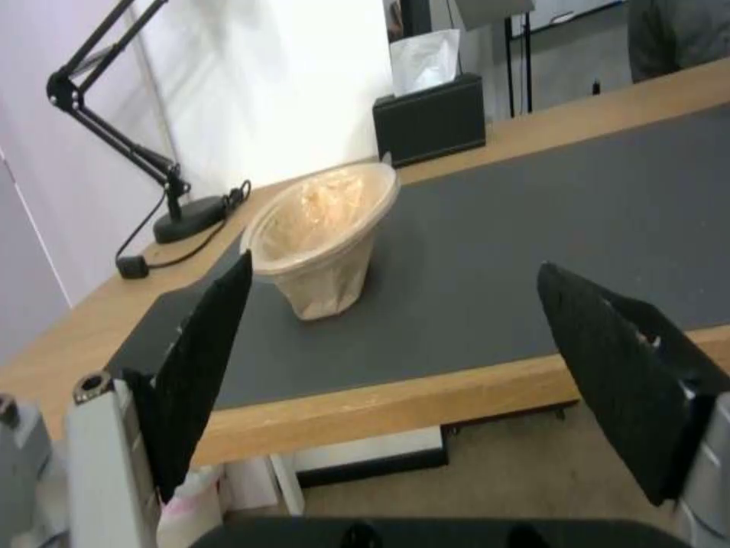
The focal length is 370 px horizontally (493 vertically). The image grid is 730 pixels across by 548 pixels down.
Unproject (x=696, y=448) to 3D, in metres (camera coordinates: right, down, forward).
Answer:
(0.066, 0.026, 0.073)

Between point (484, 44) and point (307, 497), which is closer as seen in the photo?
point (307, 497)

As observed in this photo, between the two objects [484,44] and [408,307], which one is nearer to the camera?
[408,307]

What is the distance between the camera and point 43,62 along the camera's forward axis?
0.811m

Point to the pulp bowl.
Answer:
[327,235]

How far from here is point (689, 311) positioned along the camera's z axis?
248 mm

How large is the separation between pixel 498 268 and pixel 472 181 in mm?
215

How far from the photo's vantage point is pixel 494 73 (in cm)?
257.7

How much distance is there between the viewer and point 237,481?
1.207 m

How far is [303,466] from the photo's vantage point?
1.237 m

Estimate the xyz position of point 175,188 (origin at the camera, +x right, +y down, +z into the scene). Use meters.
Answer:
(-0.374, -0.127, 0.735)

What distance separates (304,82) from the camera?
81.8 cm

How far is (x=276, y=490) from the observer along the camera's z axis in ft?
3.957

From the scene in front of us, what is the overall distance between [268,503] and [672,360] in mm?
1335

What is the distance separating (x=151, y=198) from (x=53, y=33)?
0.311 m

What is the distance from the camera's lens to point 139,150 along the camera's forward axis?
703 millimetres

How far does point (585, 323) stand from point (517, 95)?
2.812m

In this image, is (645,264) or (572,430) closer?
(645,264)
